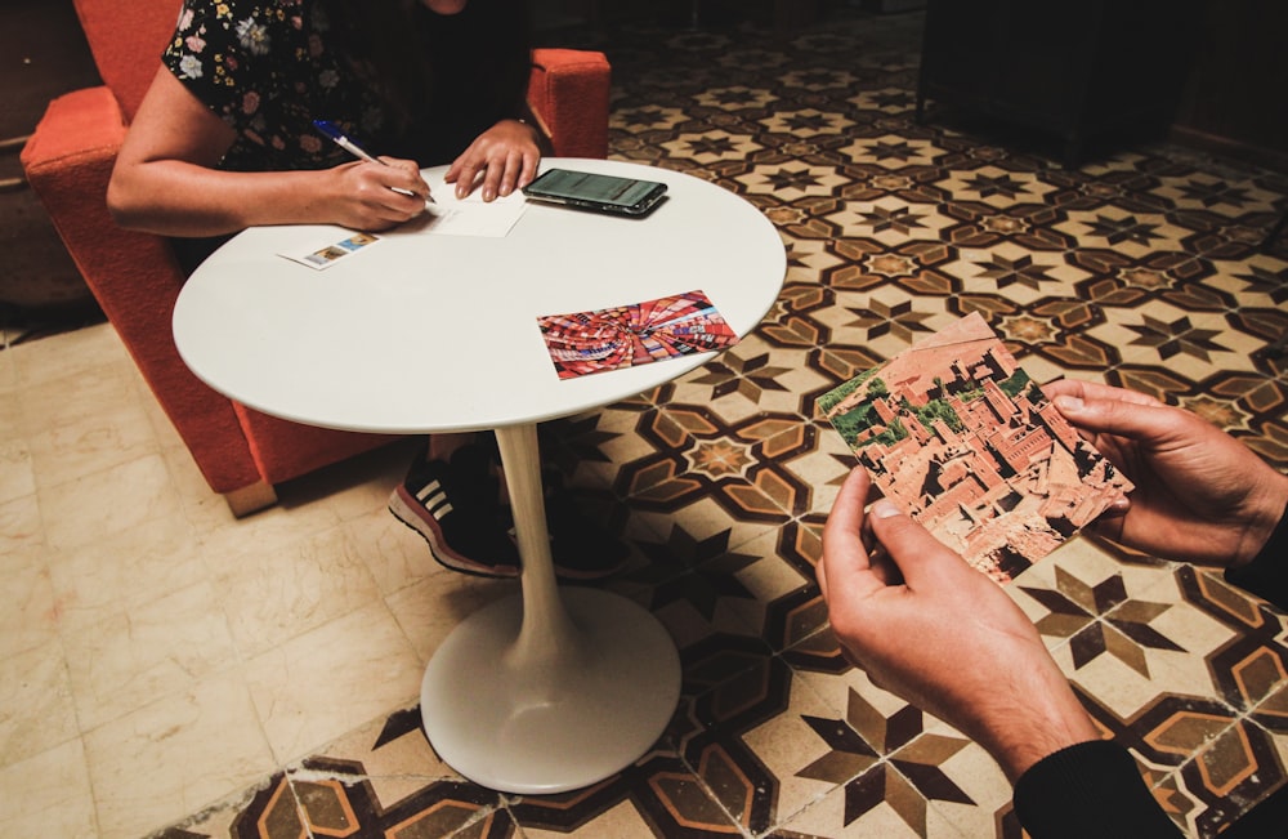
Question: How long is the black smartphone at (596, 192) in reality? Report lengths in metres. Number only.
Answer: 0.145

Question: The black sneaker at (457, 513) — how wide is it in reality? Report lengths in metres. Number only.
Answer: 0.107

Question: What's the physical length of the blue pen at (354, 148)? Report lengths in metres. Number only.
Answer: 0.155

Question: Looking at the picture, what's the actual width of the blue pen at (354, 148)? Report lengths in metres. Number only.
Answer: 0.012

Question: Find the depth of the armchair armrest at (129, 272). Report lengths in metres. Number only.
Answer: 1.236

